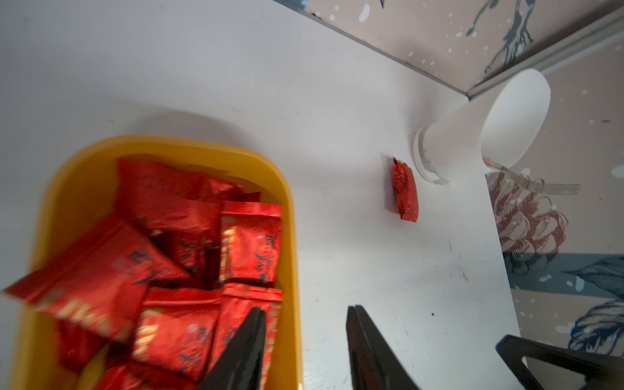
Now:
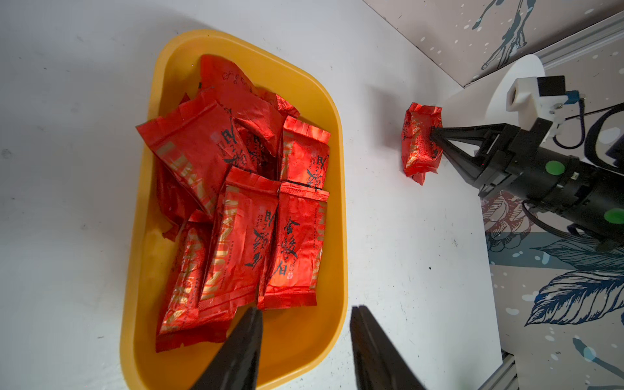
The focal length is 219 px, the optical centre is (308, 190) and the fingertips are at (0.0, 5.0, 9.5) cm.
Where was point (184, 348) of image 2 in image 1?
out of view
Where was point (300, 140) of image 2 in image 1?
[243, 223]
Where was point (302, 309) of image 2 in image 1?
out of view
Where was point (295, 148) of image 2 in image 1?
[238, 233]
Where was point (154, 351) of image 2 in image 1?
out of view
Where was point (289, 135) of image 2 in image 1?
[228, 220]
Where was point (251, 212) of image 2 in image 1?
[177, 334]
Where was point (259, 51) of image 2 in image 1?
[184, 143]
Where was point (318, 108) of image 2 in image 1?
[267, 177]
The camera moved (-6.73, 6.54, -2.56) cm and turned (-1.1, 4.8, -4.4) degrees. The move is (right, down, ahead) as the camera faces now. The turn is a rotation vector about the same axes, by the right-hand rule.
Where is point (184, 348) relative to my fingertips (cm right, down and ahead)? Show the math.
Same point in image 1: out of view, so can't triangulate
Depth ≈ 16.6 cm
Right of the camera ≈ -9.5 cm
Down from the camera ≈ 11.2 cm
From the fingertips = (right, down, depth) - fingertips = (-9.5, 11.2, 16.6) - (0.0, 5.0, 9.5) = (-9.5, 6.2, 7.1) cm
Would the fingertips close on that exact spot? no
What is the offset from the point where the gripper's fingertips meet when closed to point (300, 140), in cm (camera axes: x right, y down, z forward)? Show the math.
Same point in image 1: (243, 223)
Lens distortion: small
Without the rotation = (243, 223) rotated by (1.1, -4.8, 4.4) degrees = (220, 214)
Shift in x = 220 - 300 = -80 px
Pixels from centre = 220 - 308 = -88 px
Depth = (focal length * move right - pixels from centre * move ahead) / shift = (219 * (-6.73) - (-88) * (-2.56)) / (-80) = (-1473.87 - 225.28) / (-80) = -1699.15 / (-80) = 21.2 cm
Right of the camera ≈ -0.8 cm
Down from the camera ≈ -4.6 cm
From the fingertips = (right, down, depth) - fingertips = (-0.8, -4.6, 21.2) - (0.0, 5.0, 9.5) = (-0.8, -9.6, 11.7) cm
Would the fingertips close on that exact spot? no
